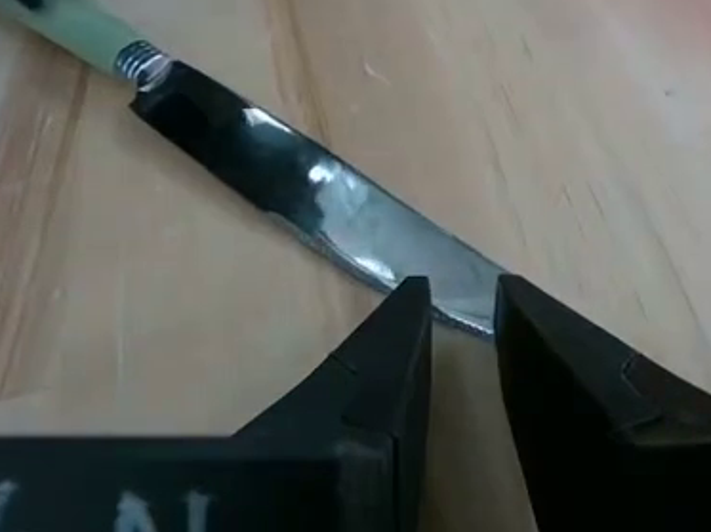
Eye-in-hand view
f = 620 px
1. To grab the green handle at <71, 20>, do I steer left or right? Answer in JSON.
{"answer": "left"}
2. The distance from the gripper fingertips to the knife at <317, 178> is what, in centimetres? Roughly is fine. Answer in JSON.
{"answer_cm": 5}
